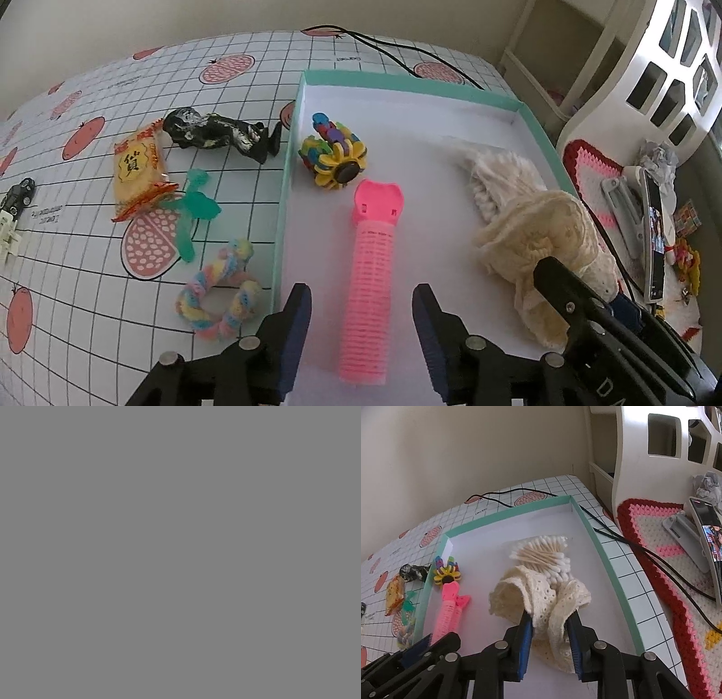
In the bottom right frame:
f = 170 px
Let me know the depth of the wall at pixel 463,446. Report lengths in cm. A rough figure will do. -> 38 centimeters.
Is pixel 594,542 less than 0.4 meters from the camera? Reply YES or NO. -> YES.
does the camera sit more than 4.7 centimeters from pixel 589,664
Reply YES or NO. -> YES.
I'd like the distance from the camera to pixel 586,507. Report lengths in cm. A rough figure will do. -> 28 centimeters.
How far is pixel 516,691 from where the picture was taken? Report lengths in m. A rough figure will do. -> 0.11 meters.
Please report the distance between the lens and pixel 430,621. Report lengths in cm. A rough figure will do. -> 17 centimeters.
